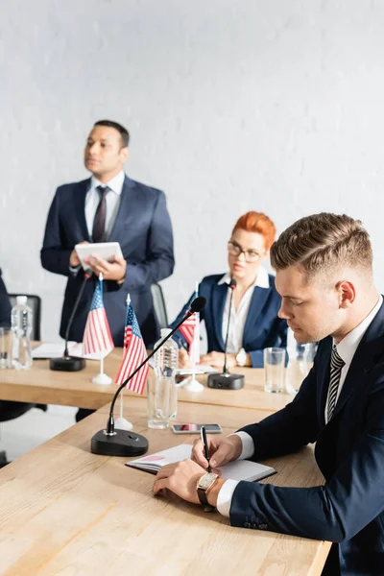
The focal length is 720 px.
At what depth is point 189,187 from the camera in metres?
4.72

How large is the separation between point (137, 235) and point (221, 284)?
0.75 meters

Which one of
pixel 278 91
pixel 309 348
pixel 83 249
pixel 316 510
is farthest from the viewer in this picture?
pixel 278 91

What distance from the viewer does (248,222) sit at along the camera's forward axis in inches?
127

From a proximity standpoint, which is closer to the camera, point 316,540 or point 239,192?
point 316,540

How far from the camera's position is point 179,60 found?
15.3 ft

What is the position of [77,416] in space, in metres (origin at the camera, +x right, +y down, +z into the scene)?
(-0.58, 0.65, 3.67)

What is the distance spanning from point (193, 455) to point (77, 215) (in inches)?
96.5

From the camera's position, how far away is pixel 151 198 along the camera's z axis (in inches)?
161

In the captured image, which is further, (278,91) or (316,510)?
(278,91)

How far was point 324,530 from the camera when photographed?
138 cm

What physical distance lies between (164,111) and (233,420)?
9.70ft

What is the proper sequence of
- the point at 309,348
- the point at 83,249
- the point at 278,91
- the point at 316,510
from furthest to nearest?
1. the point at 278,91
2. the point at 83,249
3. the point at 309,348
4. the point at 316,510

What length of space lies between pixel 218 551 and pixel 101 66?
159 inches

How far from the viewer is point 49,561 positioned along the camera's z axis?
1275mm

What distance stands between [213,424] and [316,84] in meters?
2.92

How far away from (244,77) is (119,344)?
6.38ft

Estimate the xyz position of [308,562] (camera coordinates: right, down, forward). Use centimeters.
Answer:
(21, 50, 130)

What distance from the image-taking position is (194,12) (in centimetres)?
461

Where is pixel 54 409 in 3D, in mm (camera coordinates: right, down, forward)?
(-975, 860, 5113)

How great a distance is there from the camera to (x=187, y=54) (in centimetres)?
466

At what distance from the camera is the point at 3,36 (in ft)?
16.4
